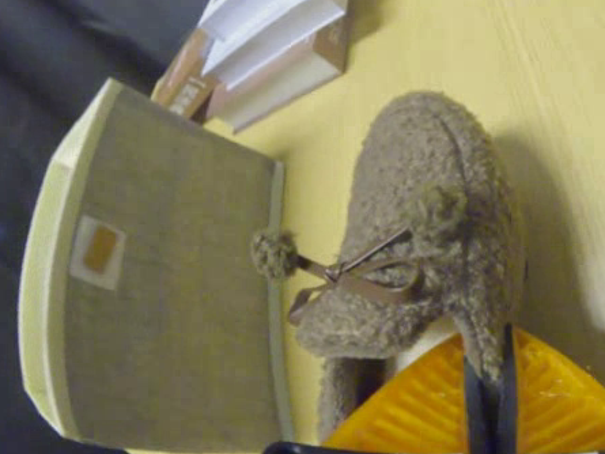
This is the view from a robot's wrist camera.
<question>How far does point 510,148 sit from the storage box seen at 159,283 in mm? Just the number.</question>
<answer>244</answer>
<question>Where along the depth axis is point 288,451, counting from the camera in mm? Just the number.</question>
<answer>87</answer>
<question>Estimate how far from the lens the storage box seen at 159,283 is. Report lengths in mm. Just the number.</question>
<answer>283</answer>
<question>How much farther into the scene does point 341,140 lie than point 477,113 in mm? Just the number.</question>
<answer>92</answer>
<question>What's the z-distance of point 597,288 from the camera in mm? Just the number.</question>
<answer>182</answer>
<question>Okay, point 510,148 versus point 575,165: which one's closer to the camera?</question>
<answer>point 575,165</answer>
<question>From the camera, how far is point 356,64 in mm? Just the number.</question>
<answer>378</answer>
